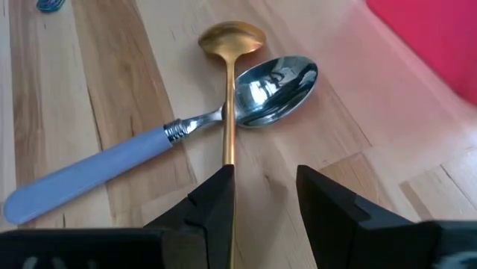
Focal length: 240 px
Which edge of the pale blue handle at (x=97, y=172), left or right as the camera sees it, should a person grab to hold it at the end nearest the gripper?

Right

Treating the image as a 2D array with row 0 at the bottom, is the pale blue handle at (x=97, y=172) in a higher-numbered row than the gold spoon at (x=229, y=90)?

No

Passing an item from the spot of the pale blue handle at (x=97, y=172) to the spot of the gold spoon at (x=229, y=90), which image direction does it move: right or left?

Right

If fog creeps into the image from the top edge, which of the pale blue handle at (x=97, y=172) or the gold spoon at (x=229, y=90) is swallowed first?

The gold spoon

